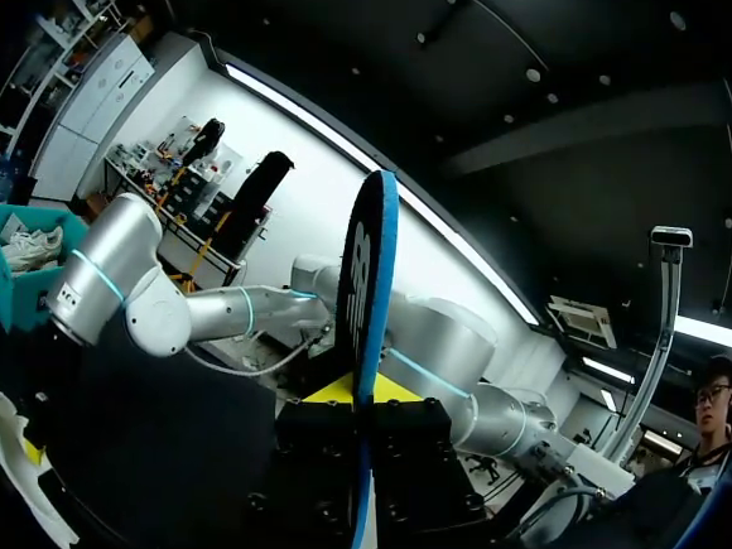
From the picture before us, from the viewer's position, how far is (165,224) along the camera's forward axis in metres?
2.55

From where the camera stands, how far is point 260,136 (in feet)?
9.18

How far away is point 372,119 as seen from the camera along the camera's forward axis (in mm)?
2784

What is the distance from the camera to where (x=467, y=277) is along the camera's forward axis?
371.4 centimetres

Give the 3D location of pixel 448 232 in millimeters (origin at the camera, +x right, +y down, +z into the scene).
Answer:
(1062, -533, 3287)

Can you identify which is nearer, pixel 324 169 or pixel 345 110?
pixel 345 110

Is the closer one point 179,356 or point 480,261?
point 179,356

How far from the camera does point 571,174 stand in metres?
1.89

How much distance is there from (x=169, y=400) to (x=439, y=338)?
2.117 feet

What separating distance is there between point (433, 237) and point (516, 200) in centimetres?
125.1

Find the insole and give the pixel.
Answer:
(371, 290)

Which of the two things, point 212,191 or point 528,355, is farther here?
point 528,355

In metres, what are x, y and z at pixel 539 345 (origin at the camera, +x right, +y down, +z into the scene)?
(3.162, 1.297, 4.002)

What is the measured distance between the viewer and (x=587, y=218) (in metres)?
2.14

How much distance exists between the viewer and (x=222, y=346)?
2.37 metres

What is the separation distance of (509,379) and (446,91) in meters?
4.55

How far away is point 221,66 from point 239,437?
411.2 centimetres

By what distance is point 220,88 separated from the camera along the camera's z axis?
8.337 feet
